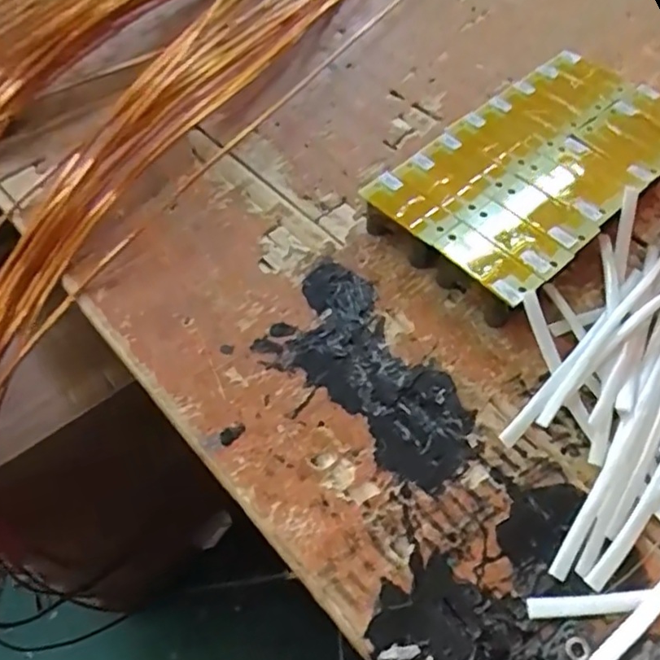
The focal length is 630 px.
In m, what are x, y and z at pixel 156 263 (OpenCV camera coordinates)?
(-0.130, -0.050, 0.474)

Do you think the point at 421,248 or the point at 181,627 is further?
the point at 181,627

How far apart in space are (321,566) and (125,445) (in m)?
0.454

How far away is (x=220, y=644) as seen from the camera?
3.426 ft

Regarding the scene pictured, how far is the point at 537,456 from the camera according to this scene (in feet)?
1.218

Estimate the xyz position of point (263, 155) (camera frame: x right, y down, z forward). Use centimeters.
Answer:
(-5.6, -14.7, 52.6)

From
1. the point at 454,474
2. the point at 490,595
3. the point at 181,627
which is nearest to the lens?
the point at 490,595

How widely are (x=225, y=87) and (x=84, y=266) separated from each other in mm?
216

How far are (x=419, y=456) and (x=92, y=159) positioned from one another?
348mm

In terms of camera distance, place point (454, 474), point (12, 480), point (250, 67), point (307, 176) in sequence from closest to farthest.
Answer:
1. point (454, 474)
2. point (307, 176)
3. point (250, 67)
4. point (12, 480)

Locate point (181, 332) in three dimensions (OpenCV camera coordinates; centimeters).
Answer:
(-10.2, 0.2, 43.4)

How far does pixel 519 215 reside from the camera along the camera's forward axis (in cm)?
44.4

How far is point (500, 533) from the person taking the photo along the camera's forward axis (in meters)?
0.346

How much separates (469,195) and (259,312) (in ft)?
0.566

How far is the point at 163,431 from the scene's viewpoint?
75.3 centimetres

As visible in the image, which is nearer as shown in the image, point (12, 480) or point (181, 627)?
point (12, 480)

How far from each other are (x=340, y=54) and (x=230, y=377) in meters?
0.375

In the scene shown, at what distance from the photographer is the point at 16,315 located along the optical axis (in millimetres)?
487

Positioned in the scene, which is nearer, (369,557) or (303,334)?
(369,557)

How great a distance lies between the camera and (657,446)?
0.359 meters

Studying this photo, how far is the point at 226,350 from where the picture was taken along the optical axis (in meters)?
0.420

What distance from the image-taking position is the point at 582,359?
1.265ft

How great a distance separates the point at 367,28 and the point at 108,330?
0.428m
